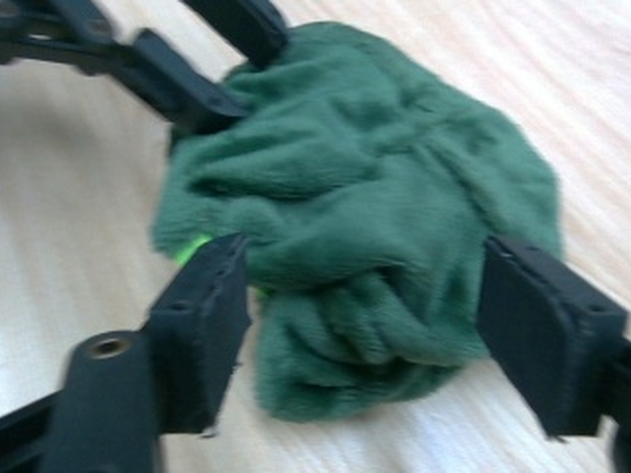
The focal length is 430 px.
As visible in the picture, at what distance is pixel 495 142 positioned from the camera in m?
0.15

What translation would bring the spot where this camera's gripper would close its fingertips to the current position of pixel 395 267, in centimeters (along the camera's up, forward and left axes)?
(0.0, 0.7, -1.1)

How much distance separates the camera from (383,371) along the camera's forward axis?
0.13m

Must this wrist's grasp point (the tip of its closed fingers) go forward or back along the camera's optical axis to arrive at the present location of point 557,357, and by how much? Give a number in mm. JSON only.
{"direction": "back", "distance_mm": 41}

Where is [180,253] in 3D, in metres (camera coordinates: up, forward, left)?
(-0.004, 0.108, 0.034)

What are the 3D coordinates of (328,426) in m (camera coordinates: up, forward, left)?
(-0.066, 0.149, -0.005)

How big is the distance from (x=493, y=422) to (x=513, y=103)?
0.17m

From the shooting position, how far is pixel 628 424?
0.06 meters

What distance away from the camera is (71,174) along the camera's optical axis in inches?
8.01

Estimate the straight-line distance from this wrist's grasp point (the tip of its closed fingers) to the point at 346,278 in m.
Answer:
0.01

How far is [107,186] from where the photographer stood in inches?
7.89

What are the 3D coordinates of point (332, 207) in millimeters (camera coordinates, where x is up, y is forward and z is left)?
(8, 126, -5)

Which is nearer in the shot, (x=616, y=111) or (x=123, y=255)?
(x=123, y=255)

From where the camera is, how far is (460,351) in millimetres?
124

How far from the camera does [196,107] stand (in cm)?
13.6

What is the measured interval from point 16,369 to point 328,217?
129mm

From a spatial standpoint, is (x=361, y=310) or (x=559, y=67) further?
(x=559, y=67)

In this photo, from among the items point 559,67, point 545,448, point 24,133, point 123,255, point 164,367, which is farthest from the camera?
point 559,67

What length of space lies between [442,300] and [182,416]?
8.4 centimetres

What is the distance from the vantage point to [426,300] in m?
0.12

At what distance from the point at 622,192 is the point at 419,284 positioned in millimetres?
149

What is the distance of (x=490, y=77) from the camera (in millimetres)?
243

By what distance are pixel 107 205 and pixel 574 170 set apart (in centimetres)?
22.5

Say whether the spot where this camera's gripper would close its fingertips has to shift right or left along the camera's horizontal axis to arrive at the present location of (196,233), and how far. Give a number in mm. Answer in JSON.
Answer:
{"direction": "left", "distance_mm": 44}

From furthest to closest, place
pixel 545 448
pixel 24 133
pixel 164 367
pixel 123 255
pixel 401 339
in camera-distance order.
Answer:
1. pixel 24 133
2. pixel 123 255
3. pixel 545 448
4. pixel 401 339
5. pixel 164 367

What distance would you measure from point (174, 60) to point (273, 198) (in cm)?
5.3

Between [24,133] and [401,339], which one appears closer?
[401,339]
